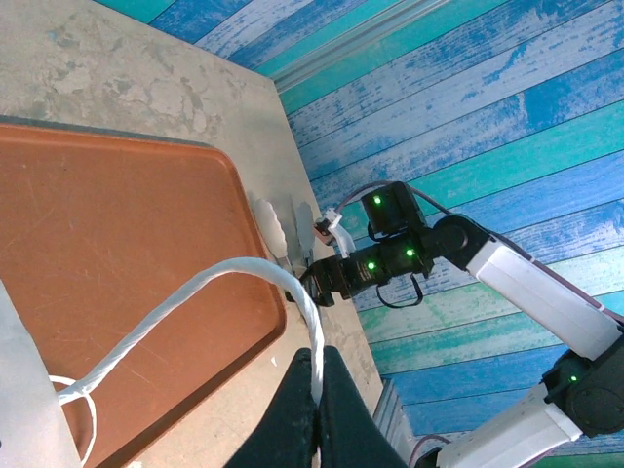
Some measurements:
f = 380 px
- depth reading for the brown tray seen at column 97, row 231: 0.329 m
